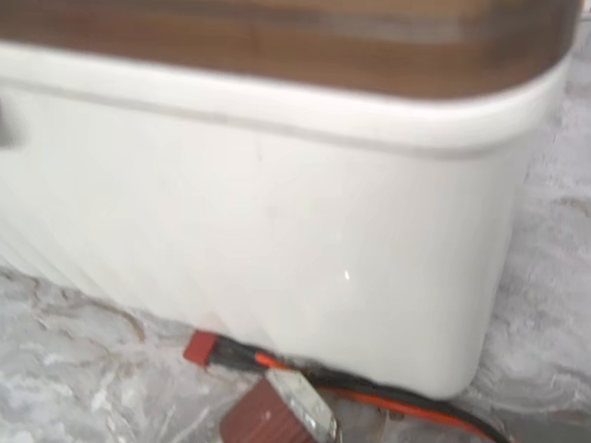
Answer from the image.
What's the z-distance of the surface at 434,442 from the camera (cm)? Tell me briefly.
It's about 16.8 centimeters away.
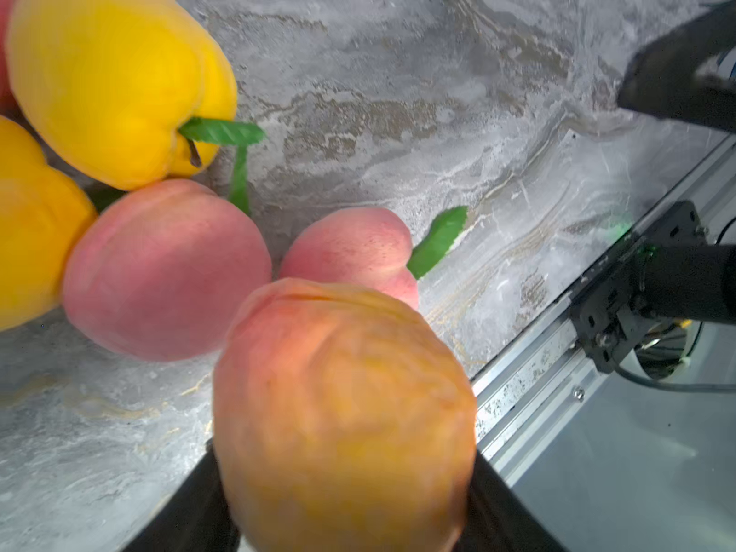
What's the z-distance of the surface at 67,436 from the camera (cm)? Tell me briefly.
It's about 15.3 centimeters away.
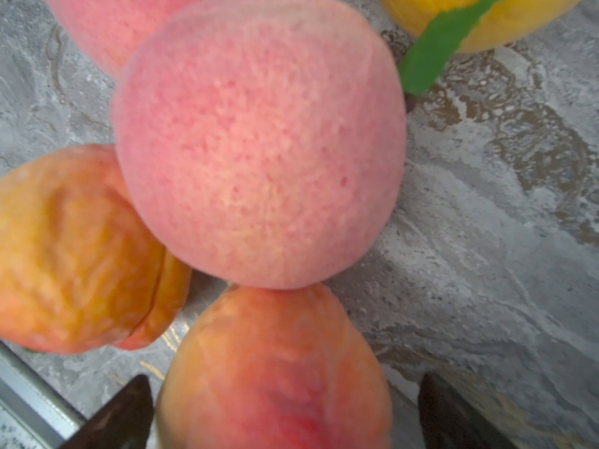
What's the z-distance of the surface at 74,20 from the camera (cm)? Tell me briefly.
It's about 9.0 centimeters away.
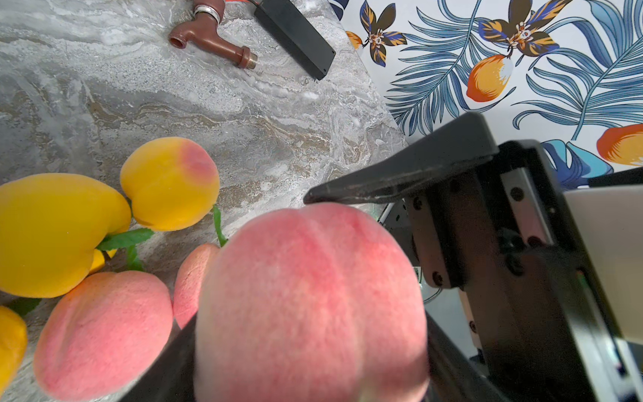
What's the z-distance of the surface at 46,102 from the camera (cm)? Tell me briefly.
It's about 20.5 centimeters away.
